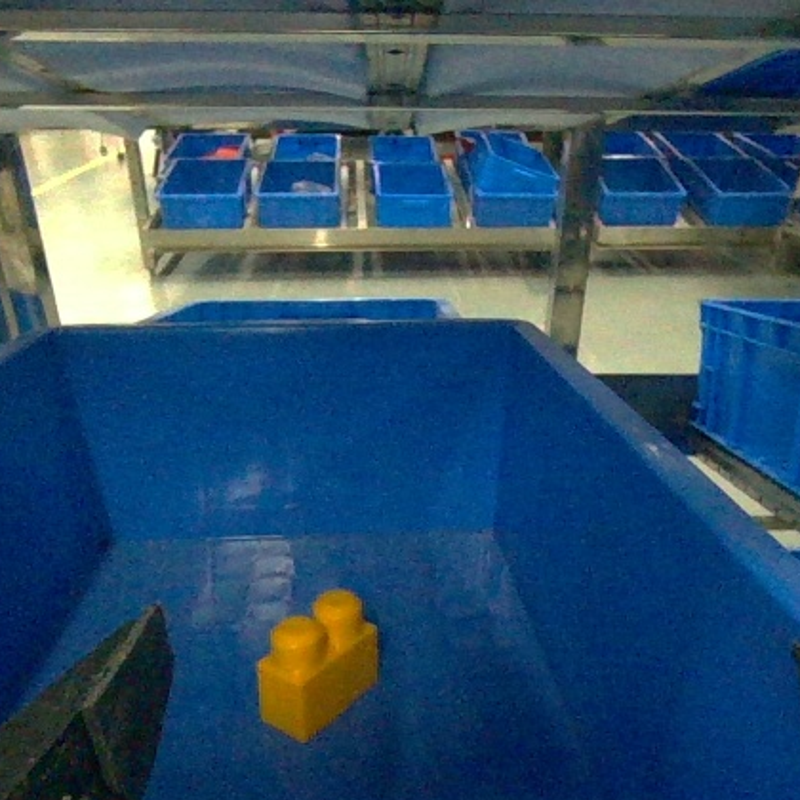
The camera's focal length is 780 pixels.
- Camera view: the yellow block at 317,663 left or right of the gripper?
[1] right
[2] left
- 2
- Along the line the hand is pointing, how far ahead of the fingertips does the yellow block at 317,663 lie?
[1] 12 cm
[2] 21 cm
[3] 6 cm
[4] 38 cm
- 2
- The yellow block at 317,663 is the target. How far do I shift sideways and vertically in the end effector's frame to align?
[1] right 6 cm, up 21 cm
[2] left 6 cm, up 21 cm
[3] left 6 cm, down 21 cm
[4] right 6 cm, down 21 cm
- 3
